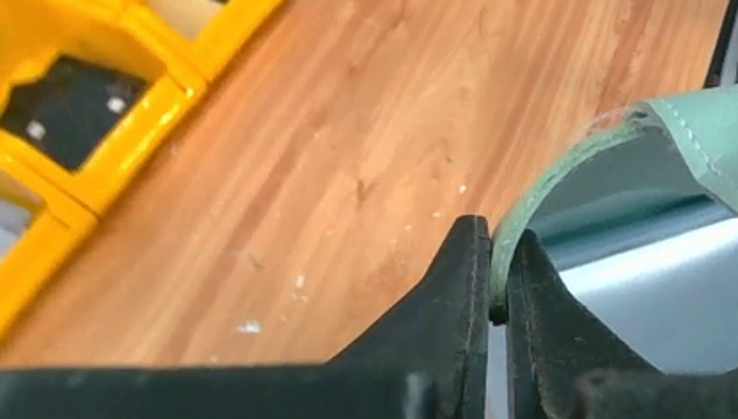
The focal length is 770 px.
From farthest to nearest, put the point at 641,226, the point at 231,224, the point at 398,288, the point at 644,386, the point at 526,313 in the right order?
the point at 231,224, the point at 398,288, the point at 641,226, the point at 526,313, the point at 644,386

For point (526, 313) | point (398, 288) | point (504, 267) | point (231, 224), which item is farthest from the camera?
point (231, 224)

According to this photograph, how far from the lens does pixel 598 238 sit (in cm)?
15.4

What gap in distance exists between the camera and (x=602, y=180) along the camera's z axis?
128mm

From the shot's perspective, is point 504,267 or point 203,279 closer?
point 504,267

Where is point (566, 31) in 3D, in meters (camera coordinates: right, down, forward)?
(0.157, -0.142, 0.587)

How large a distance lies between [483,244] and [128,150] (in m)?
0.469

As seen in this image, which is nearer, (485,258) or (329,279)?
(485,258)

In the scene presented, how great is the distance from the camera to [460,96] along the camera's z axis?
0.574 metres

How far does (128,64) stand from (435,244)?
273mm

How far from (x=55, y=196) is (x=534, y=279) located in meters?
0.474

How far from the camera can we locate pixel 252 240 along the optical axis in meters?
0.546

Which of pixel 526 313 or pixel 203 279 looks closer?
pixel 526 313

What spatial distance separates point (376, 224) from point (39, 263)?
0.212 metres

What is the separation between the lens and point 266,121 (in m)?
0.594

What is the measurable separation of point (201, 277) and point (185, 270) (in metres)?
0.013

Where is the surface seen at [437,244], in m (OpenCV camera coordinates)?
(0.047, 0.023, 0.520)

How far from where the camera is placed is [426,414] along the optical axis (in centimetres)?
4.1

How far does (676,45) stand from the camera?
0.563m

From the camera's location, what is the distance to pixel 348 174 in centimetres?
55.8

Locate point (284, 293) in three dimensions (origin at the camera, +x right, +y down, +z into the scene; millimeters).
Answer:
(-52, 54, 523)

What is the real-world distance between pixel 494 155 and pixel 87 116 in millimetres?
302

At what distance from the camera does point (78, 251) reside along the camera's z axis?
0.566 m
